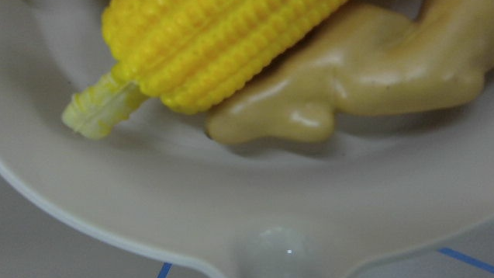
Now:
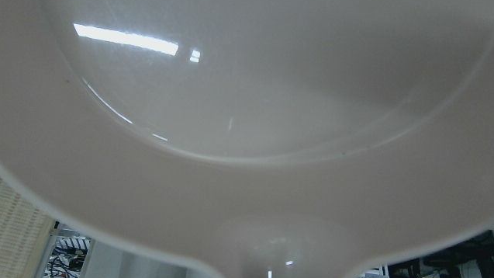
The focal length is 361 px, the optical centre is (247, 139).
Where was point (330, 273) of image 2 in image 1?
moved
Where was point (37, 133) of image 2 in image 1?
out of view
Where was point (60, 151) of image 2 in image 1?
out of view
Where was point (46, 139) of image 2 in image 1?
out of view
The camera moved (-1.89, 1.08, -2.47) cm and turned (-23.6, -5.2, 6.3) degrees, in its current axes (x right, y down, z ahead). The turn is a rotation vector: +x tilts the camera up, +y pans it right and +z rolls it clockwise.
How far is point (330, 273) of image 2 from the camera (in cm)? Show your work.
Same point in image 1: it moved, so can't triangulate
Estimated depth ≈ 11.1 cm
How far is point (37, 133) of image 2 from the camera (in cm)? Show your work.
Same point in image 1: out of view, so can't triangulate
Estimated depth ≈ 12.3 cm
